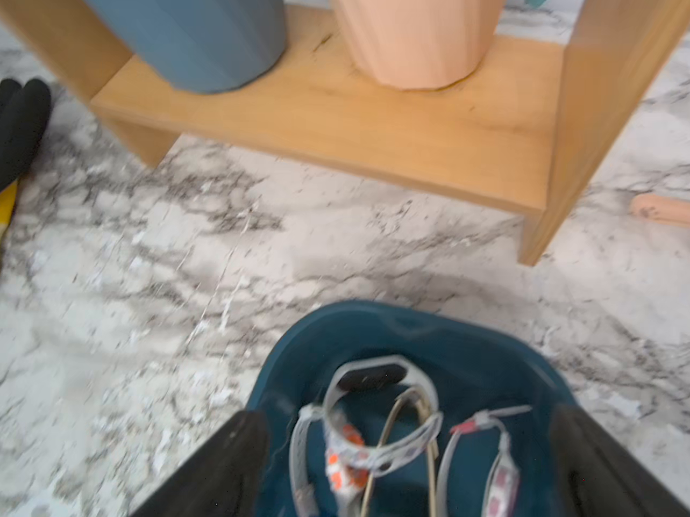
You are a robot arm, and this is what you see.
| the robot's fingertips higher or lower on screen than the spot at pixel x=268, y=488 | Higher |
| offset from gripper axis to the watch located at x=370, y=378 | Left 1.7 cm; down 8.8 cm |
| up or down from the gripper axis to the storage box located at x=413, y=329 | Down |
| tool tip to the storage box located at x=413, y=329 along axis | 9.6 cm |
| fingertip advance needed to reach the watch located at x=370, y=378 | 9.6 cm |
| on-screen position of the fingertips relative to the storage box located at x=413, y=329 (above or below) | Below |
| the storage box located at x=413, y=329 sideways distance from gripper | Right 0.9 cm |
